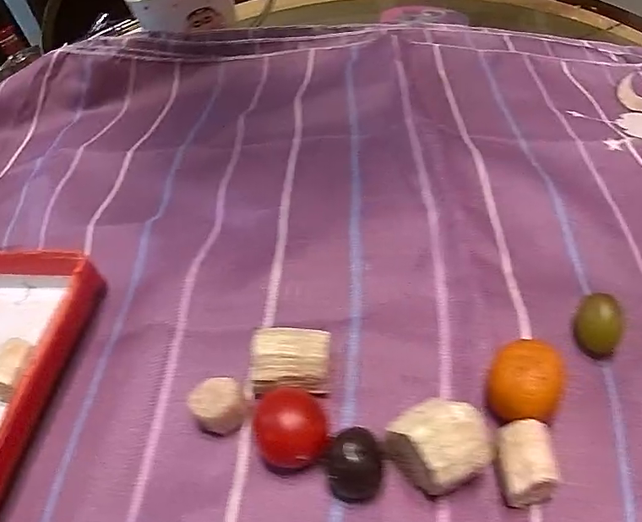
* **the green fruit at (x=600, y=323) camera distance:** 0.217m.
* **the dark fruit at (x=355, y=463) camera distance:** 0.179m.
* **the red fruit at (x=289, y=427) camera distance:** 0.188m.
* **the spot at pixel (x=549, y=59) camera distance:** 0.446m.
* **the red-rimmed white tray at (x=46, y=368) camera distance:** 0.228m.
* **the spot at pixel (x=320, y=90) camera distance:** 0.411m.
